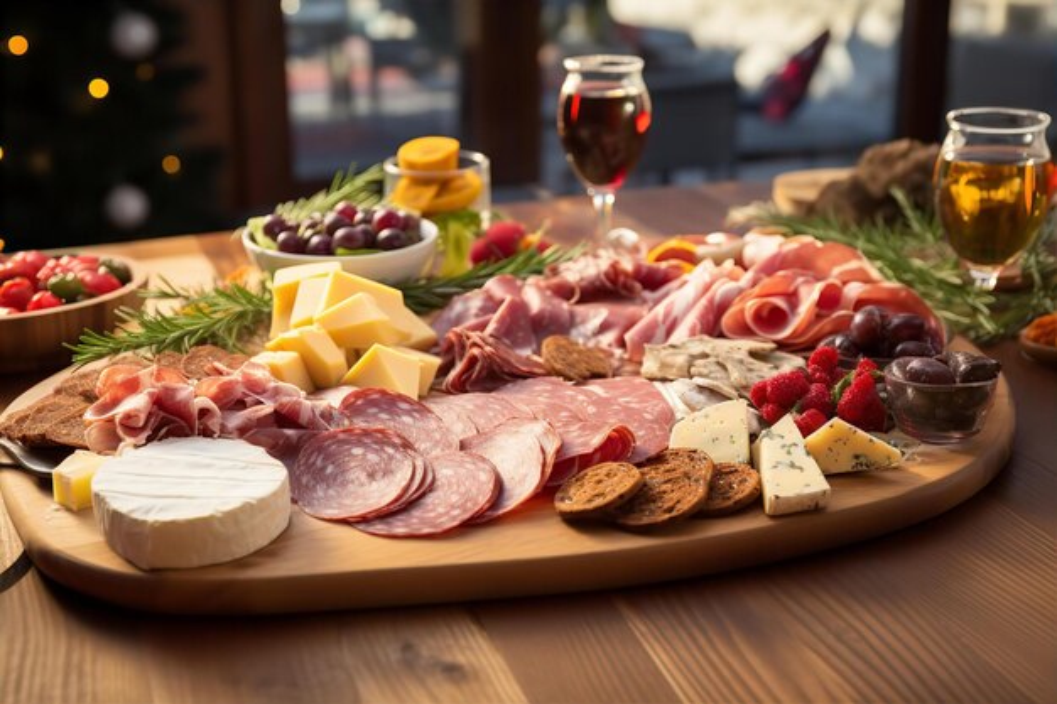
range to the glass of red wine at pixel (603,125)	156.5 cm
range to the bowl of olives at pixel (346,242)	150.9 cm
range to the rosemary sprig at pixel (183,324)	143.0 cm
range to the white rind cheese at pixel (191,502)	112.6 cm
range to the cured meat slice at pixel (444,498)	119.1 cm
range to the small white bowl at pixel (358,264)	149.9 cm
